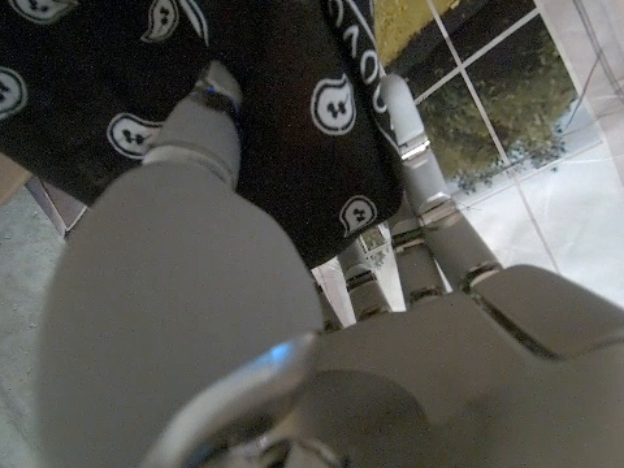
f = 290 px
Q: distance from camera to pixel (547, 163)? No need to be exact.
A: ~27 cm
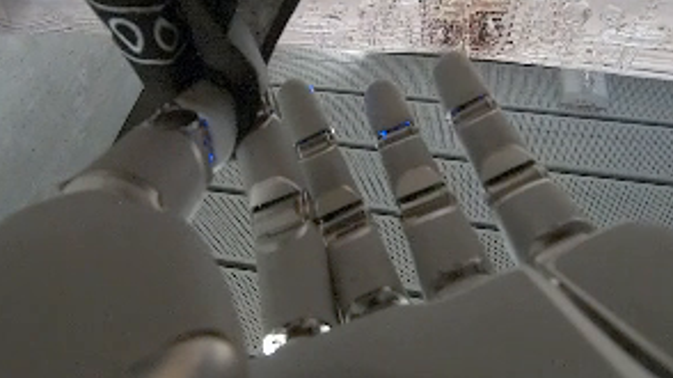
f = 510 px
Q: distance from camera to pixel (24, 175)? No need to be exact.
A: ~108 cm
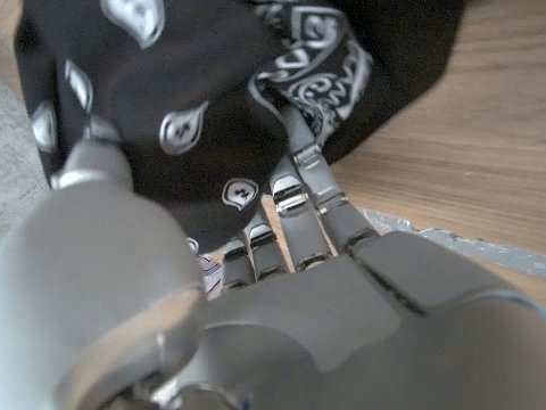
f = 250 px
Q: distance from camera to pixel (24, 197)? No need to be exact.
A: ~61 cm
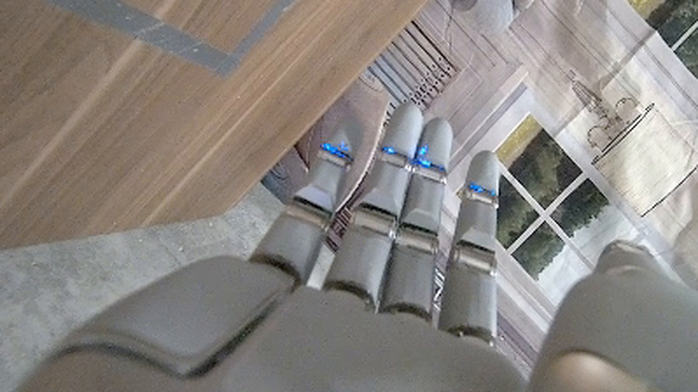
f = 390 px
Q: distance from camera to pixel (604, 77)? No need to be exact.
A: ~52 cm
